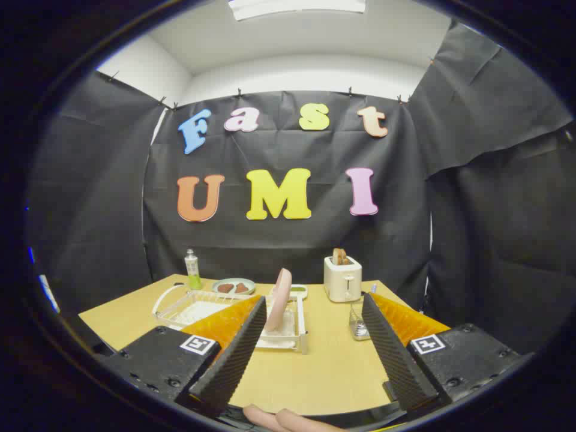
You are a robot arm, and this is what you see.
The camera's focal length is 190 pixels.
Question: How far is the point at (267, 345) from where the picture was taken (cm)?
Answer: Estimated at 36.3 centimeters.

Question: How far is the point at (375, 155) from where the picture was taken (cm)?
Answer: Estimated at 100.9 centimeters.

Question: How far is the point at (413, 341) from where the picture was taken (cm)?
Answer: Estimated at 5.5 centimeters.

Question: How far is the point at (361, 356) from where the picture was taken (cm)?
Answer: Estimated at 29.7 centimeters.

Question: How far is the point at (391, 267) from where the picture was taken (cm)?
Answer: Estimated at 94.4 centimeters.

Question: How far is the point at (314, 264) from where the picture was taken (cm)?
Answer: Estimated at 98.0 centimeters.

